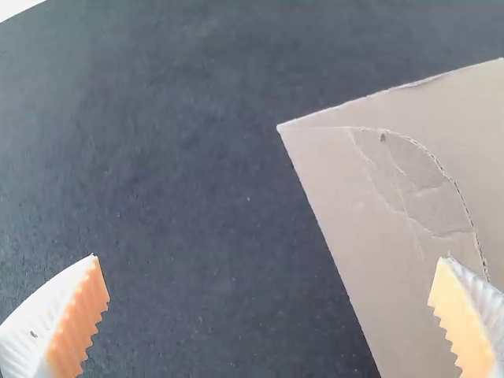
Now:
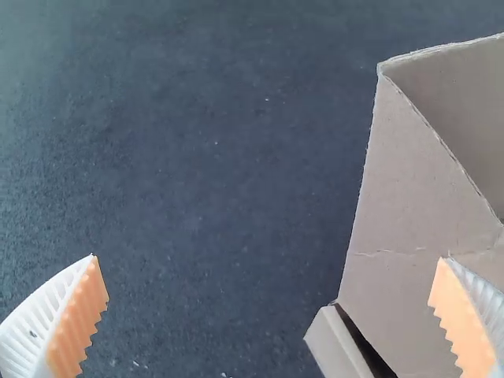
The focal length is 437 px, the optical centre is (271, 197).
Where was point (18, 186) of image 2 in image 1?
[37, 233]
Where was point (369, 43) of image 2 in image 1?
hidden
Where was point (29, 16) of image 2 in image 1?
[46, 47]
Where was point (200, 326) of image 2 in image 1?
out of view
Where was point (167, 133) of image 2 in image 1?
[197, 186]
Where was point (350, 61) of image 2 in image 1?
hidden
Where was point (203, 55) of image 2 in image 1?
[233, 102]
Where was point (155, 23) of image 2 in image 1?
[181, 64]
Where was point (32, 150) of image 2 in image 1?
[52, 195]
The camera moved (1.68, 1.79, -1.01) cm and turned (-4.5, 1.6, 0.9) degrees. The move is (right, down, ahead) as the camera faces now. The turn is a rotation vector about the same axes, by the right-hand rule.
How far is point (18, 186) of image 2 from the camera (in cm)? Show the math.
Match in image 1: (37, 233)
Lens distortion: too large to triangulate
Estimated depth ≈ 31.3 cm
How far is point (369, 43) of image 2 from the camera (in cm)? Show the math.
Match in image 1: hidden, so can't triangulate
Estimated depth ≈ 40.5 cm
